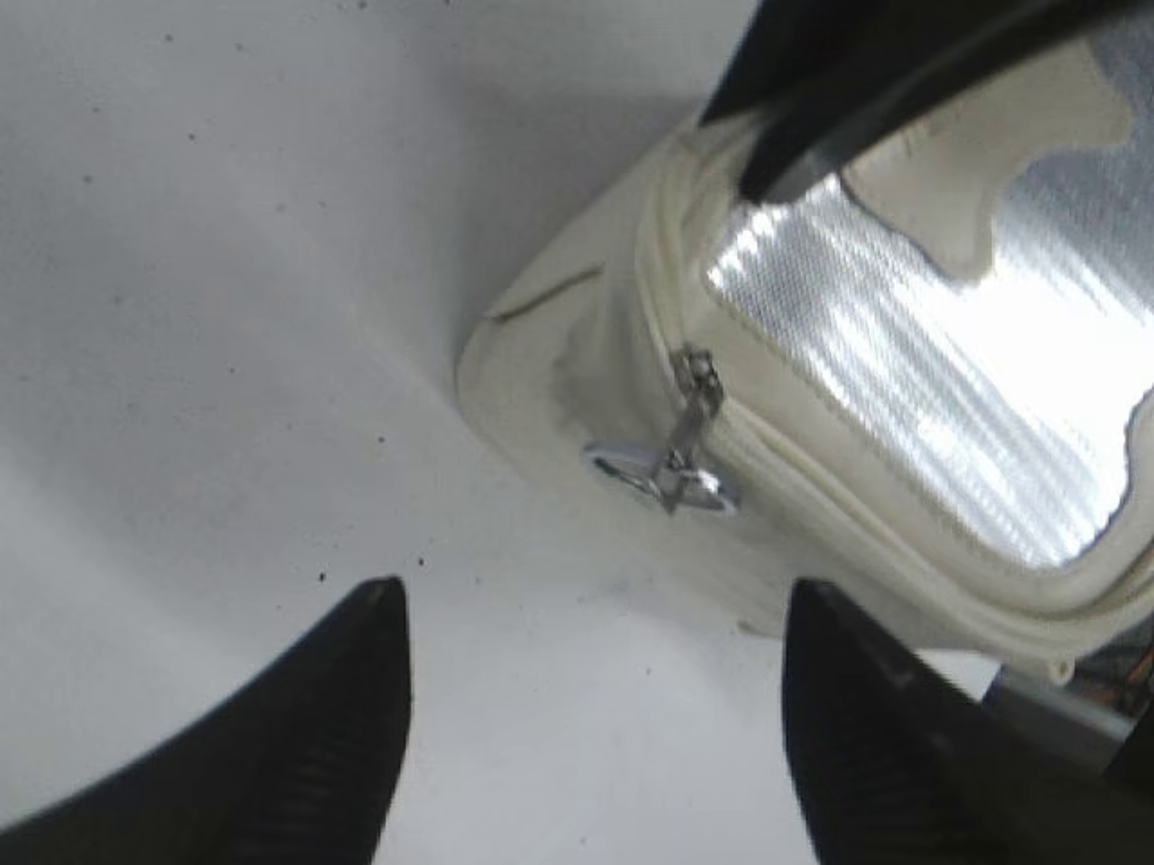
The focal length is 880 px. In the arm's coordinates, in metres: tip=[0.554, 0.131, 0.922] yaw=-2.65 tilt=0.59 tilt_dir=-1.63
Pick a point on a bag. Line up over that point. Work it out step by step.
Bag: at (842, 337)
Where the gripper would land: (415, 581)
Gap right in the picture: about 0.060 m
Gap up in the picture: about 0.054 m
Picture right, in the arm's axes = (cos(yaw), sin(yaw)) = (cos(-2.65), sin(-2.65)) = (-0.882, -0.472)
Picture up, in the arm's axes = (-sin(yaw), cos(yaw)) = (0.472, -0.882)
Move = gap right * picture right + gap up * picture up = 0.060 * (-0.882, -0.472) + 0.054 * (0.472, -0.882) = (-0.027, -0.076) m
Goal = tip + move = (0.554, 0.131) + (-0.027, -0.076) = (0.527, 0.055) m
Length of the move = sqrt((-0.027)^2 + (-0.076)^2) = 0.081 m
Already lined up (within 0.02 m)? 0.081 >= 0.02, so no
